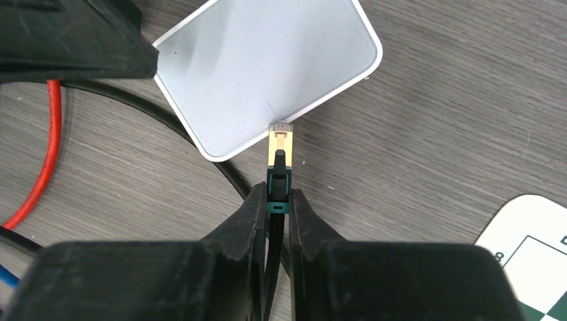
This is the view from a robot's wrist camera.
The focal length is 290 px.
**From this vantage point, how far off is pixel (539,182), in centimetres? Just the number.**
15.8

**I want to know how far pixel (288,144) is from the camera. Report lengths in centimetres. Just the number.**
13.6

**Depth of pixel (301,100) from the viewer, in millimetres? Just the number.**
140

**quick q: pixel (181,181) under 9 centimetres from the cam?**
no

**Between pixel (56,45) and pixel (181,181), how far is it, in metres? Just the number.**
0.100

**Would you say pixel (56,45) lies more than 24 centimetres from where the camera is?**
no

